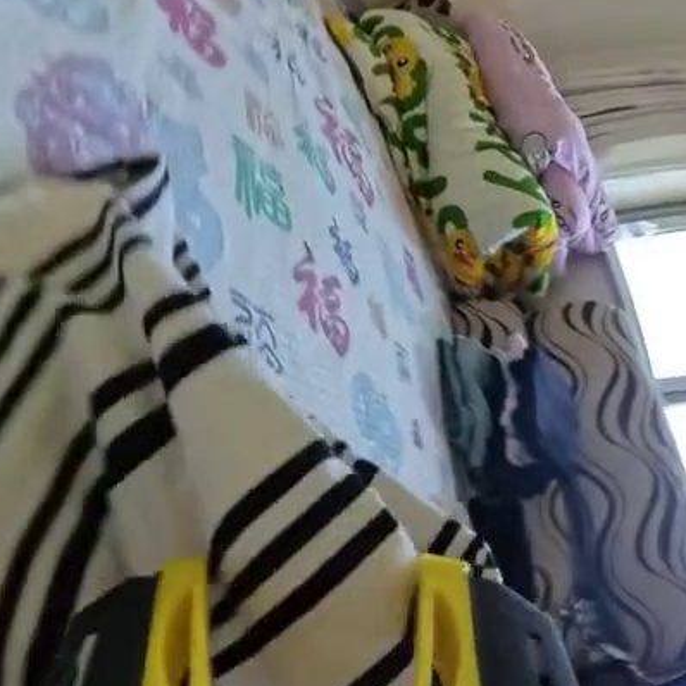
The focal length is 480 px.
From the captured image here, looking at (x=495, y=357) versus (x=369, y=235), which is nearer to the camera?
(x=369, y=235)

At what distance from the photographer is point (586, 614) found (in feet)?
3.145

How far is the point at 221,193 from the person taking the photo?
1.338 feet

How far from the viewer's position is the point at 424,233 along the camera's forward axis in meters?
1.306

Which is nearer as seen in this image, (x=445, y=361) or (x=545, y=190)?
(x=445, y=361)

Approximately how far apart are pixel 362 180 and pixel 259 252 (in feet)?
1.576

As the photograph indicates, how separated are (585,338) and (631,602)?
27.03 inches

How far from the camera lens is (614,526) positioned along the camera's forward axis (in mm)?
1000

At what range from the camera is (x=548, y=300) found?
4.736 feet

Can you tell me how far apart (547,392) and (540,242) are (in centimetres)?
47.0

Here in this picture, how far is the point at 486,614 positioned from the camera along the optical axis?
0.084m

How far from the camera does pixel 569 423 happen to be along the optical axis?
98.6 cm

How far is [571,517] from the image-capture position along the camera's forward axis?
1.059 meters

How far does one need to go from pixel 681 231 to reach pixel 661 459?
41.48 inches

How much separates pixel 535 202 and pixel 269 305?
0.965 m

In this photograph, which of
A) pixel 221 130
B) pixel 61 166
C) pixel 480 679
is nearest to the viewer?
pixel 480 679

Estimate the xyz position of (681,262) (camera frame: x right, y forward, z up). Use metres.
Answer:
(1.222, 1.619, 0.406)

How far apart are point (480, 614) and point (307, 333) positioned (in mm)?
389

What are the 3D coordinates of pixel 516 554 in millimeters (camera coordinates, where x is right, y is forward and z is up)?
(261, 638, -290)

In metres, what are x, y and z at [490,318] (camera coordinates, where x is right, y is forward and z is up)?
(0.393, 1.324, 0.083)

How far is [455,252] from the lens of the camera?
4.156 ft

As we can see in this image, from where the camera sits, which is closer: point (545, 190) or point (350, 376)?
point (350, 376)

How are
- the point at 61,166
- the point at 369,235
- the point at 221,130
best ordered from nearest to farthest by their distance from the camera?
1. the point at 61,166
2. the point at 221,130
3. the point at 369,235
